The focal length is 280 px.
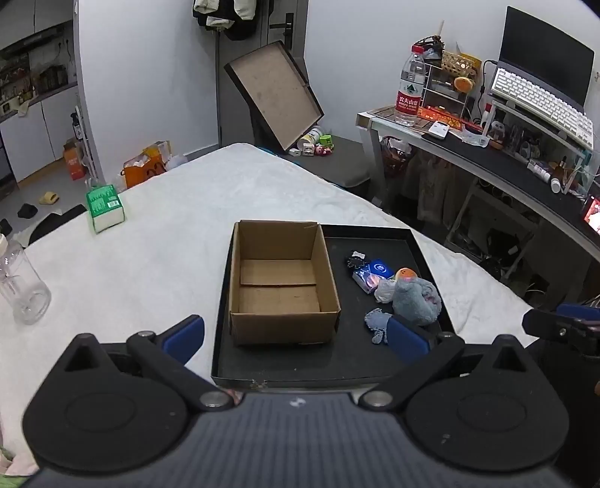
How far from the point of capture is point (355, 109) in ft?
3.64

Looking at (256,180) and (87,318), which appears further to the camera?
(256,180)

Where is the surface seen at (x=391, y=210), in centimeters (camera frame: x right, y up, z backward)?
(37.7, 15.4, -104.5)

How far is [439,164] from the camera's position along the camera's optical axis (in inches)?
33.21

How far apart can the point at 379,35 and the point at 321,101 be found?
1.470 ft

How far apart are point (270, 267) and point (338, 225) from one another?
219 millimetres

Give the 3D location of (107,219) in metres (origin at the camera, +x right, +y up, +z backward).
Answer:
(-0.504, 0.081, -0.618)

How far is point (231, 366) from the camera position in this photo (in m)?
0.40

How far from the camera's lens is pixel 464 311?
1.600ft

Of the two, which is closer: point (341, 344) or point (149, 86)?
point (341, 344)

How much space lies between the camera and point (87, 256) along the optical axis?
54.8cm

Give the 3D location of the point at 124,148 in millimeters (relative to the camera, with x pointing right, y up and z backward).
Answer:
(-1051, 621, -1387)

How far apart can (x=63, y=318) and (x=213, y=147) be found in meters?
1.76

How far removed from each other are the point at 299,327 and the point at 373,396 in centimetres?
33.1

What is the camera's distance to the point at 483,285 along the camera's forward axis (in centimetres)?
53.2

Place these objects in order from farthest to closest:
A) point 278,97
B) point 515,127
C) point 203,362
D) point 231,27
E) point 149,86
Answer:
point 149,86, point 231,27, point 278,97, point 515,127, point 203,362

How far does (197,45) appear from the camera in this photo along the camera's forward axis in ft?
4.44

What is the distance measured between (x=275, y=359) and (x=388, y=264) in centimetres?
32.0

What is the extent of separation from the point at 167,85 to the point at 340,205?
1453 millimetres

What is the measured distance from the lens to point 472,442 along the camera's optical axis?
0.128 feet

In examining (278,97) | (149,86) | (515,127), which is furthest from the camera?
(149,86)

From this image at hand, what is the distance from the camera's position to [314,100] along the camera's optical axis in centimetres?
113.0

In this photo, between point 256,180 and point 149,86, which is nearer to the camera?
point 256,180
